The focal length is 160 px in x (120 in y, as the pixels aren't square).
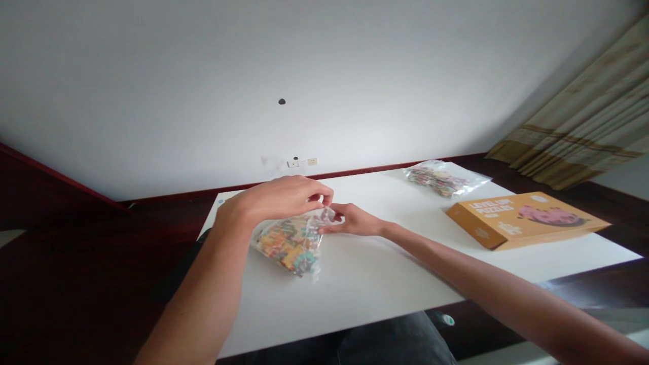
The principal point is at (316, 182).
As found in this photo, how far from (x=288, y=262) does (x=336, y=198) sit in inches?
11.64

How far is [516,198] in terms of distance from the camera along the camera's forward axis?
0.379m

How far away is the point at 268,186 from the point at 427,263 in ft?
1.088

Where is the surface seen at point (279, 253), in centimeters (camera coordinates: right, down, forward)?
(-7.5, 19.2, 32.0)

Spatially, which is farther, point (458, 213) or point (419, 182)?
point (419, 182)

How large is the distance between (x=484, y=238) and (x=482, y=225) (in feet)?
0.123

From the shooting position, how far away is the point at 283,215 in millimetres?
193

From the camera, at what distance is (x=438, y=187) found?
487 mm

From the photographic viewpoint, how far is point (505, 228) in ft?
1.028

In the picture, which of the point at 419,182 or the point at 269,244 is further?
the point at 419,182

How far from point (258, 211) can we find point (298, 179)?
0.253 ft

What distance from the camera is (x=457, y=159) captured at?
1942 mm

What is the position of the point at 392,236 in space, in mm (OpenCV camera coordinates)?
(143, 136, 294)

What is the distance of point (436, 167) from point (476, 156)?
1.946 meters

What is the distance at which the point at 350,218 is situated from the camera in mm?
318

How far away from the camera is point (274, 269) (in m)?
0.315

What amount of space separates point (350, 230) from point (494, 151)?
233.4 centimetres

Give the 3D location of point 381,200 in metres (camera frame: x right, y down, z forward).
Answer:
(0.210, 0.078, 0.503)

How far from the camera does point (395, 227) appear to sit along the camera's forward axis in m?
0.305

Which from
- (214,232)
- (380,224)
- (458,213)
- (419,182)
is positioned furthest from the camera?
(419,182)

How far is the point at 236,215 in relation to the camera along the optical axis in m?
0.166

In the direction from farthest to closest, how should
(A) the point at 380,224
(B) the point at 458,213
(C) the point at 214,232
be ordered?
1. (B) the point at 458,213
2. (A) the point at 380,224
3. (C) the point at 214,232

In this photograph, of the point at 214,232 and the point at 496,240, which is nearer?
the point at 214,232
